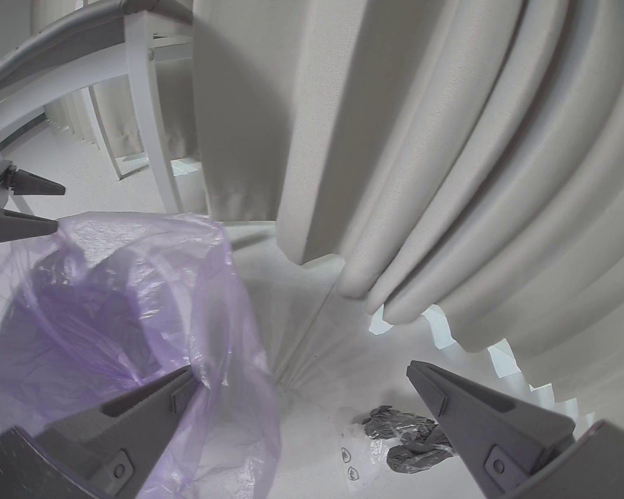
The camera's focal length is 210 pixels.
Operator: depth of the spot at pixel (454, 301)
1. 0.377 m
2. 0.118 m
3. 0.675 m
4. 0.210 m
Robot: 1
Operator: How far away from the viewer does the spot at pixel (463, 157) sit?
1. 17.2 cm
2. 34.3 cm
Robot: 1
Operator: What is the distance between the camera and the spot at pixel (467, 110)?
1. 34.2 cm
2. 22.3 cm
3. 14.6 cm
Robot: 3
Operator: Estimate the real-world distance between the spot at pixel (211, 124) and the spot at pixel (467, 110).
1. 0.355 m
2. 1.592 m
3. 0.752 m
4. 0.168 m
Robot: 1
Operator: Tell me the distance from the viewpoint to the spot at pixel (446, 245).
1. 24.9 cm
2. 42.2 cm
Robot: 1
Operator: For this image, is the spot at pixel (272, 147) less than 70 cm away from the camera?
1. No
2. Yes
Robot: 2
